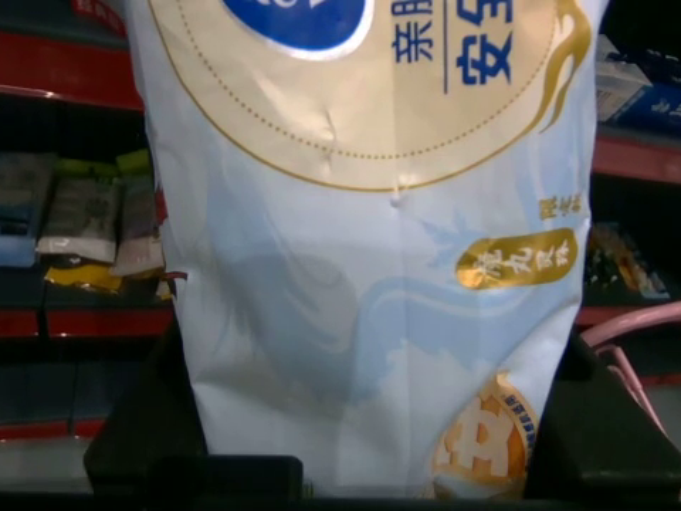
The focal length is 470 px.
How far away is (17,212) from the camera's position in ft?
2.074

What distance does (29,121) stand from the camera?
703 mm

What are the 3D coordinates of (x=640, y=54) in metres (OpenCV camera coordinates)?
(0.345, -0.232, 0.554)

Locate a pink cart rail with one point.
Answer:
(671, 314)

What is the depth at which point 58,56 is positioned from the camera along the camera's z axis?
32.2 centimetres

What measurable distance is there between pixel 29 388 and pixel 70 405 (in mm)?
87

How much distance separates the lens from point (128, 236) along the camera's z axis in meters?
0.672

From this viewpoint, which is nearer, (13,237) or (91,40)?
(91,40)

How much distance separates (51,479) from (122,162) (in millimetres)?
664

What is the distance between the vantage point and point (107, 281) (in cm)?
65.8

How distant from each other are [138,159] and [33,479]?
68.2 centimetres

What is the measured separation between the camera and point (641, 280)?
1070mm

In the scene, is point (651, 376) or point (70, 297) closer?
point (70, 297)

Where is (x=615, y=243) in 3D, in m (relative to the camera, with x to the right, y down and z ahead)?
(0.632, -0.028, 1.108)

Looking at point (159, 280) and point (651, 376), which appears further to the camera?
point (651, 376)

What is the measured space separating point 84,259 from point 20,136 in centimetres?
24.2

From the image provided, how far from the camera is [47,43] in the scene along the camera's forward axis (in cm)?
31.7

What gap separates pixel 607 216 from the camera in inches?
45.65
